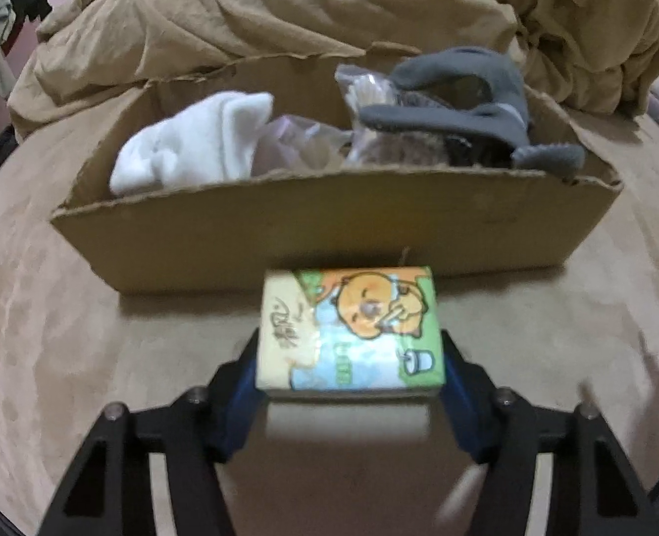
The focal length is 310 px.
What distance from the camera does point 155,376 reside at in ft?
0.37

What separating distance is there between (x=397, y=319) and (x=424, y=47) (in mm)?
311

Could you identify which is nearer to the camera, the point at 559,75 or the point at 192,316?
the point at 192,316

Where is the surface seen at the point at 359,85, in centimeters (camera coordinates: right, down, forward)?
(1.5, -10.2, 14.8)

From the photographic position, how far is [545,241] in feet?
0.38

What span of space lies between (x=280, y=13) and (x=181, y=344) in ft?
1.09

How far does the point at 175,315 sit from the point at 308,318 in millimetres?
72

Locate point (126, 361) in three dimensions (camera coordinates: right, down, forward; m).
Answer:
(-0.097, 0.044, 0.116)

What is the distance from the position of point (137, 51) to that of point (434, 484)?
49.6cm

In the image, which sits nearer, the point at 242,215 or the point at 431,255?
the point at 242,215

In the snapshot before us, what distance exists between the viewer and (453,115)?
104mm

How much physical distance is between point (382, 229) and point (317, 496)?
0.10 meters

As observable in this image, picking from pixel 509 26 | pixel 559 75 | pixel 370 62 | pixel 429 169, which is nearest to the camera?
pixel 429 169

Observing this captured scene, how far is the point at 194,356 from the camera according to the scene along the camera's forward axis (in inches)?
4.73

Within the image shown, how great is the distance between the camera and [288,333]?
0.10m

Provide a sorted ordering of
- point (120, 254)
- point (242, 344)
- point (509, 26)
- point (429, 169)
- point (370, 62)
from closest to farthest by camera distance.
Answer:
1. point (429, 169)
2. point (120, 254)
3. point (242, 344)
4. point (370, 62)
5. point (509, 26)

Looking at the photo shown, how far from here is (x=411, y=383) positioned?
9.0 centimetres

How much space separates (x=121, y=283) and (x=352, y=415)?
0.12 metres

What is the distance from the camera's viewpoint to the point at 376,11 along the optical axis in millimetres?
229

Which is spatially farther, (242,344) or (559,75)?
(559,75)

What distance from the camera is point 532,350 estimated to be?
0.12 meters

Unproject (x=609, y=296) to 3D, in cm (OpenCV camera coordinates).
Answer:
(18.0, 2.1, 13.3)

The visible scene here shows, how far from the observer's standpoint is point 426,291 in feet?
0.34
